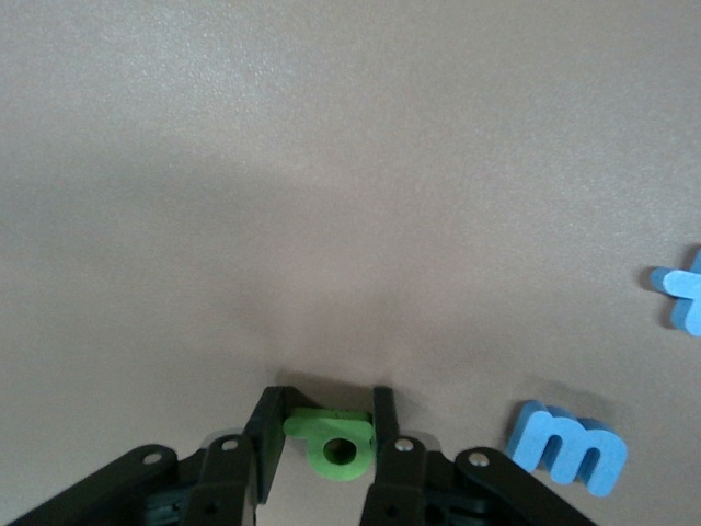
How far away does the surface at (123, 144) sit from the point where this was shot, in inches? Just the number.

5.9

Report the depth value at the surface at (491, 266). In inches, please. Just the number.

5.7

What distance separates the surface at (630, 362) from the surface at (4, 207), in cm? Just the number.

23.2

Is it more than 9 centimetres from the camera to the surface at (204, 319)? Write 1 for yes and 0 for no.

1

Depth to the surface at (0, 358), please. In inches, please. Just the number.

6.5

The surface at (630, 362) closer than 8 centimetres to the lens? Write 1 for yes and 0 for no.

0

